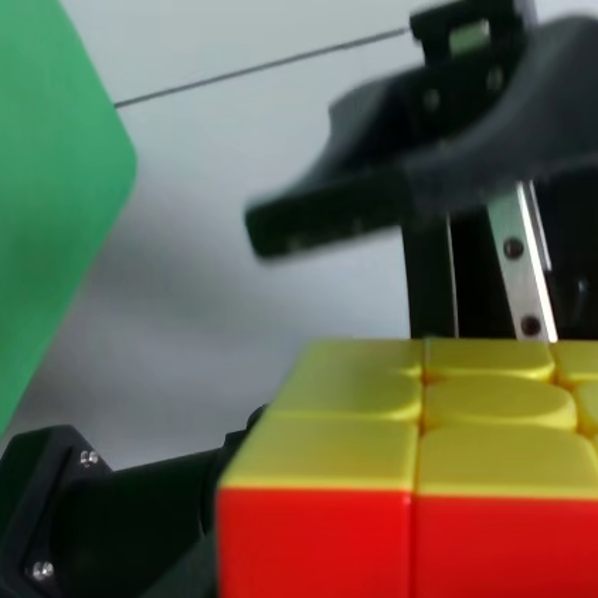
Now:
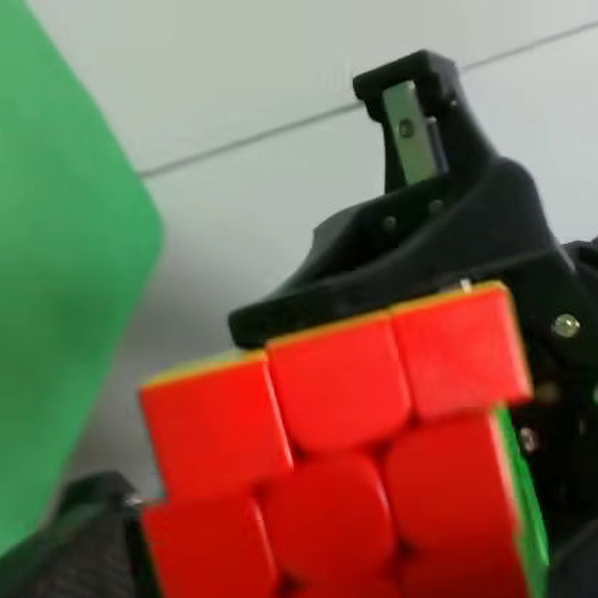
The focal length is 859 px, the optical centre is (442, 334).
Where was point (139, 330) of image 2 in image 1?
[102, 273]
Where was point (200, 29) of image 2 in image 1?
out of view
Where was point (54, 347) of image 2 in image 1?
[7, 287]
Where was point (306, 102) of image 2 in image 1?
[301, 37]
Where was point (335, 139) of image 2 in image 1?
[329, 81]
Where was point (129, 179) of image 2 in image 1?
[100, 106]
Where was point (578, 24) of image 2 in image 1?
out of view
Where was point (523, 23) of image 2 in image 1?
out of view
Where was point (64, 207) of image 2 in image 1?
[26, 132]
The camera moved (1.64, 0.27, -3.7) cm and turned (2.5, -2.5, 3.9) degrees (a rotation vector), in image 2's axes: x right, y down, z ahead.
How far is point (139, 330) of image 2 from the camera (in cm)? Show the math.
Same point in image 1: (102, 273)
Lens distortion: small
Corrected for the turn = (102, 273) rotated by (-2.5, 2.5, -3.9) degrees = (143, 333)
Disparity in x = 143 − 139 = 4 px, too small to triangulate
Estimated depth ≈ 66.0 cm
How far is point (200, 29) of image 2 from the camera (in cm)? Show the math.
Same point in image 1: out of view, so can't triangulate
Estimated depth ≈ 55.4 cm
